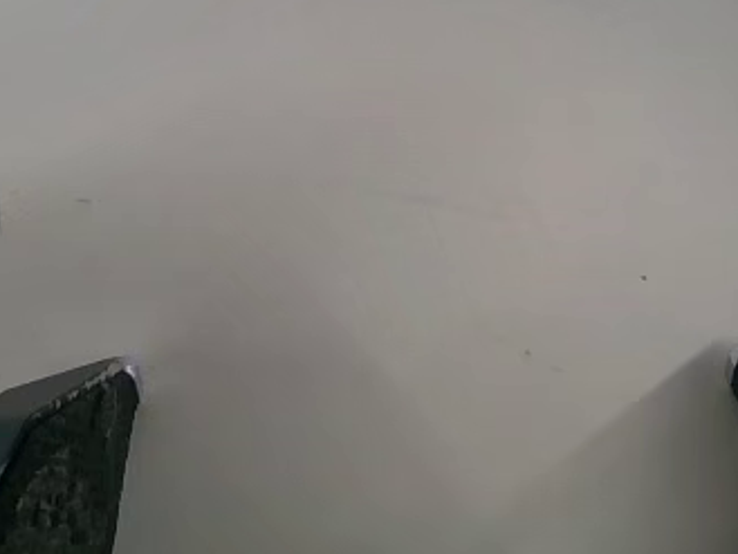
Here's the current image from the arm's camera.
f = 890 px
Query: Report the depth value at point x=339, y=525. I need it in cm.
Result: 9.4
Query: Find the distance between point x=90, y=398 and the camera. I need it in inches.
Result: 3.3
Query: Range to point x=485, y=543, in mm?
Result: 93
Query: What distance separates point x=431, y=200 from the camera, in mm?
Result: 120
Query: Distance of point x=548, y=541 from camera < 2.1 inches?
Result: No
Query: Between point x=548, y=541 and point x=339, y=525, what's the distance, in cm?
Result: 2.2
